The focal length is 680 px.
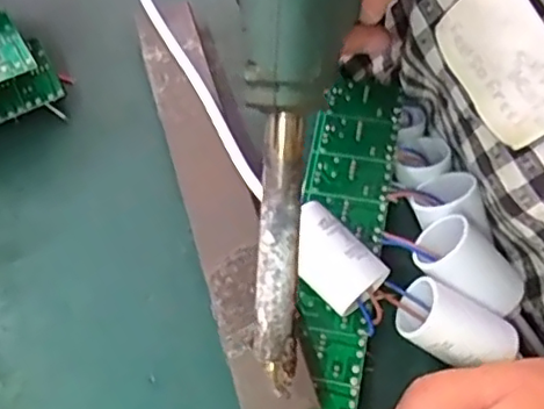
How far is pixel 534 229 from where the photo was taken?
258 millimetres

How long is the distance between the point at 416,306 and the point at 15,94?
0.700 ft

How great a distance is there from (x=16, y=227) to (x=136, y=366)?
89 mm

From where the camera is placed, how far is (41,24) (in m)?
0.352

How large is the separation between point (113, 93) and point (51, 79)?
31mm

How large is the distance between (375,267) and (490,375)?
58mm

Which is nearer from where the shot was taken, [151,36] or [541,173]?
[541,173]

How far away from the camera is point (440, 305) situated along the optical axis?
0.875 feet

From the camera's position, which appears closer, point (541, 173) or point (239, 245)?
point (541, 173)

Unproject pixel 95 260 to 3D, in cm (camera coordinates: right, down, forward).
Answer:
(-8.1, 2.6, 30.6)

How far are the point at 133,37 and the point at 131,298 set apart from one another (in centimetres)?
14.1

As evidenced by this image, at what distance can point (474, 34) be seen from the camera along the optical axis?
0.802 ft

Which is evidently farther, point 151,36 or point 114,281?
point 151,36

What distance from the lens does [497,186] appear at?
26.1 cm

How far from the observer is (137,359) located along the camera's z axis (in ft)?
0.971

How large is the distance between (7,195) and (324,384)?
0.576ft

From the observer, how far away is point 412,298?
0.288 metres

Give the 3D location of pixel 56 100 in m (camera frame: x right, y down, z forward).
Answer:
(-0.108, -0.052, 0.334)

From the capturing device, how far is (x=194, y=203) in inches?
11.70

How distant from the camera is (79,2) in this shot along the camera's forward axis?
36.4 centimetres

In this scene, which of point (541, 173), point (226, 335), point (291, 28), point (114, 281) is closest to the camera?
point (291, 28)

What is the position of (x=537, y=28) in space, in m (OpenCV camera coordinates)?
(0.088, -0.058, 0.227)

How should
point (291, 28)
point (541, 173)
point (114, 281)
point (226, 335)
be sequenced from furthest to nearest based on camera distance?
point (114, 281) → point (226, 335) → point (541, 173) → point (291, 28)
